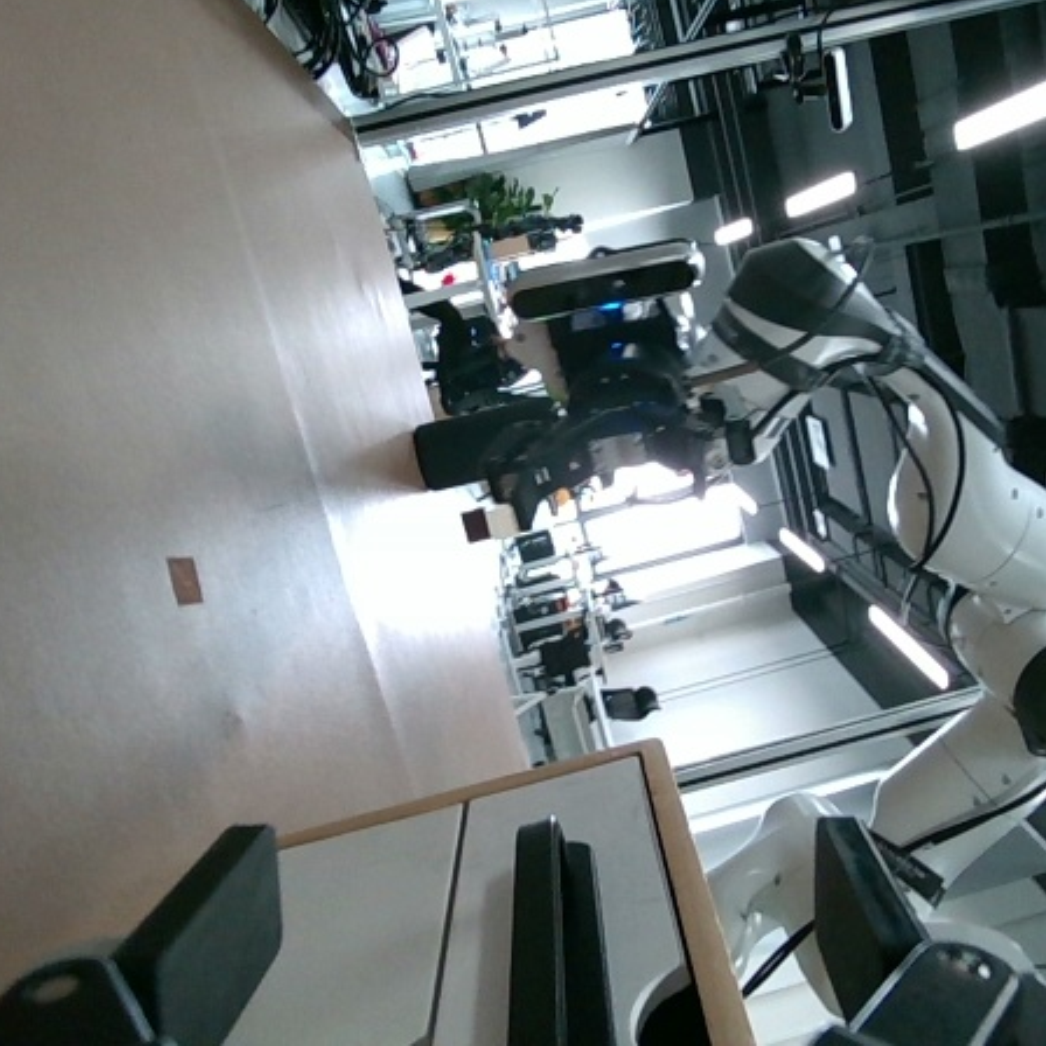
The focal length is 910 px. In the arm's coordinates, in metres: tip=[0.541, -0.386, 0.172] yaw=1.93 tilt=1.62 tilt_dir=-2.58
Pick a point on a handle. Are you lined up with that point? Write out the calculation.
Handle: at (540, 928)
Spot straight below the gripper: left of the picture
Offset right in the picture ≈ 0.051 m
Offset up in the picture ≈ 0.120 m
Picture right, in the arm's axes = (cos(yaw), sin(yaw)) = (cos(1.93), sin(1.93)) = (-0.352, 0.936)
Picture up, in the arm's axes = (-sin(yaw), cos(yaw)) = (-0.936, -0.352)
Move = offset right · picture right + offset up · picture up = 0.051 · (-0.352, 0.936) + 0.120 · (-0.936, -0.352) = (-0.130, 0.005) m
Goal = tip + move = (0.541, -0.386) + (-0.130, 0.005) = (0.411, -0.381) m
Distance to move = √((-0.130)² + 0.005²) = 0.130 m
Lined up (within 0.02 m)? 0.130 ≥ 0.02, so no
